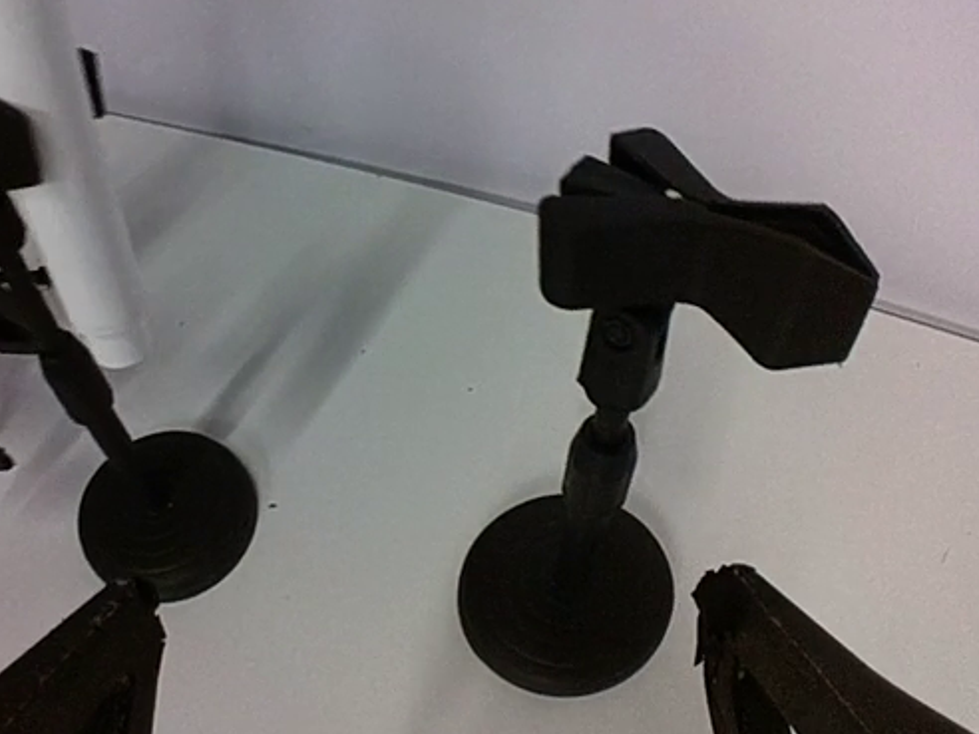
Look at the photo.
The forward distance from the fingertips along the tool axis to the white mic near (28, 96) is 0.11 m.
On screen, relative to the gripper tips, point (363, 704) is lower.
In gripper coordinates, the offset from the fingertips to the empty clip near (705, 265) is 0.06 m to the right, 0.03 m up and 0.07 m forward.
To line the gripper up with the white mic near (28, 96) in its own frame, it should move 0.11 m to the left and 0.06 m up.
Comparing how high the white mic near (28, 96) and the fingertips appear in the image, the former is higher.
